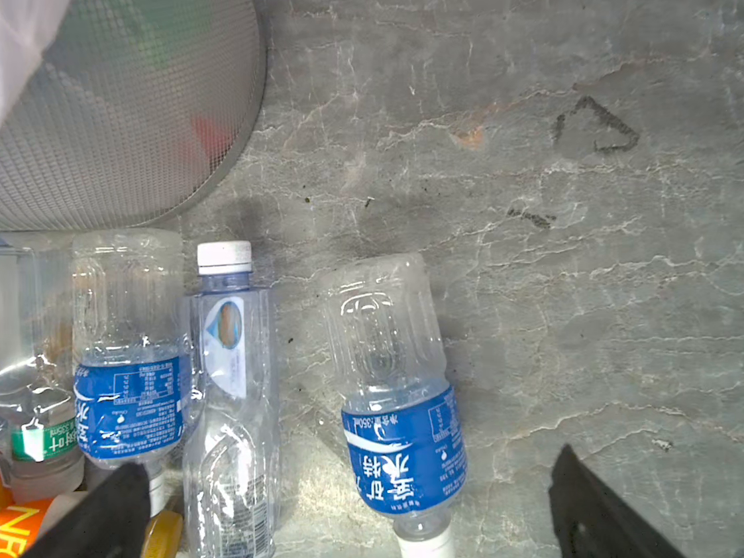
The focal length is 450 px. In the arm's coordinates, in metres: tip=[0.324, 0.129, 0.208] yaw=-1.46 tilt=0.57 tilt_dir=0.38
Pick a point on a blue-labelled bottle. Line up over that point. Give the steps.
Blue-labelled bottle: pixel (402, 428)
Spot straight below the gripper: (388, 359)
Gap right in the picture ≈ 0.008 m
Gap up in the picture ≈ -0.032 m
Picture right, in the arm's axes = (cos(yaw), sin(yaw)) = (cos(-1.46), sin(-1.46)) = (0.111, -0.994)
Picture up, in the arm's axes = (-sin(yaw), cos(yaw)) = (0.994, 0.111)
Move = gap right × picture right + gap up × picture up = 0.008 × (0.111, -0.994) + (-0.032) × (0.994, 0.111) = (-0.031, -0.012) m
Target = tip + move = (0.324, 0.129) + (-0.031, -0.012) = (0.293, 0.117) m
Distance to move = √((-0.031)² + (-0.012)²) = 0.033 m
Lined up already (within 0.02 m)? 0.033 ≥ 0.02, so no
